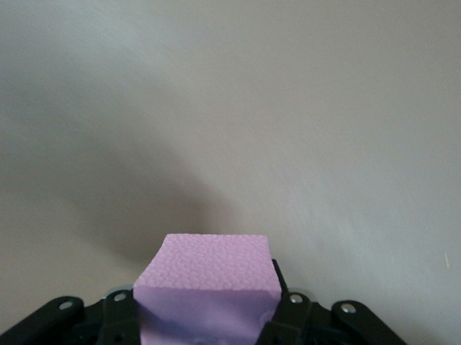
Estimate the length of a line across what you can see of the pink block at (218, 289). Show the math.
Physical span ≈ 5.8 cm
Endpoints: (133, 289), (280, 289)
Apparent span = 280 − 133 = 147 px
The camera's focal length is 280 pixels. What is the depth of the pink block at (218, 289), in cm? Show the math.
Distance from the camera = focal length × physical span / apparent span = 280 × 5.8 / 147 = 11.0 cm
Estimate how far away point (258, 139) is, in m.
0.22
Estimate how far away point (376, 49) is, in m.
0.22
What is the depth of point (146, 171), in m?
0.22
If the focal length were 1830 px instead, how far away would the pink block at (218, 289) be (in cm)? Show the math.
Distance from the camera = focal length × physical span / apparent span = 1830 × 5.8 / 147 = 72.2 cm
